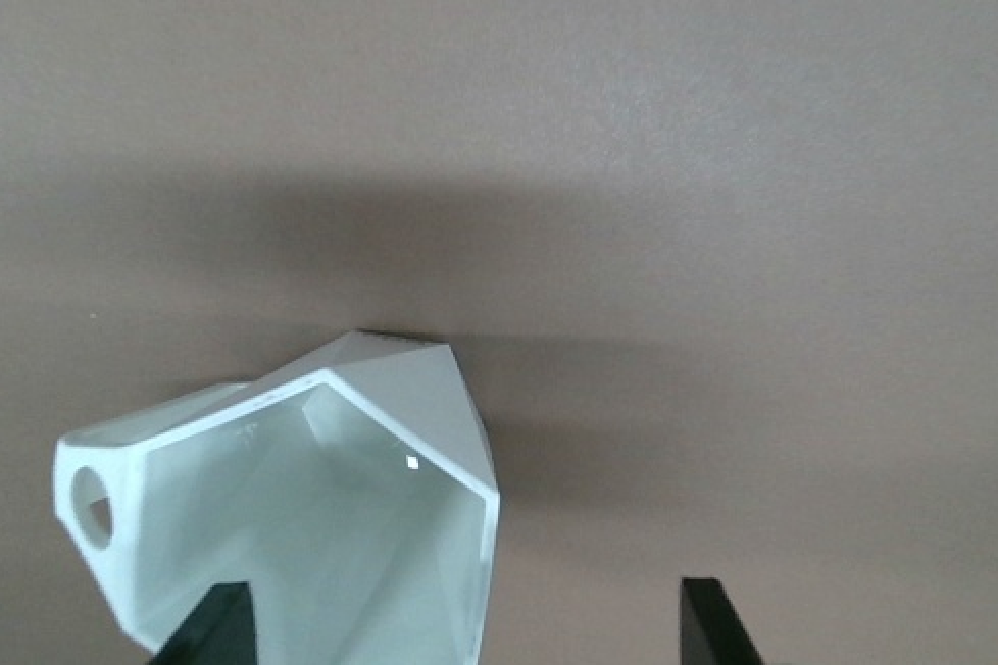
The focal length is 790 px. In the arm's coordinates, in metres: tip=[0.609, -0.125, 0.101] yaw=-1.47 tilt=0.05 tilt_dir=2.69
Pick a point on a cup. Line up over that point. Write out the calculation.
Cup: at (343, 535)
Spot straight below the gripper: (472, 571)
Error right in the picture ≈ -0.043 m
Error up in the picture ≈ -0.015 m (measured in the arm's xy plane; from this camera angle, the point appears above the landing spot)
Picture right, in the arm's axes = (cos(yaw), sin(yaw)) = (cos(-1.47), sin(-1.47)) = (0.101, -0.995)
Picture up, in the arm's axes = (-sin(yaw), cos(yaw)) = (0.995, 0.101)
Move = error right × picture right + error up × picture up = -0.043 × (0.101, -0.995) + (-0.015) × (0.995, 0.101) = (-0.019, 0.041) m
Goal = tip + move = (0.609, -0.125) + (-0.019, 0.041) = (0.590, -0.084) m
Distance to move = √((-0.019)² + 0.041²) = 0.045 m
Already lined up (within 0.02 m)? 0.045 ≥ 0.02, so no
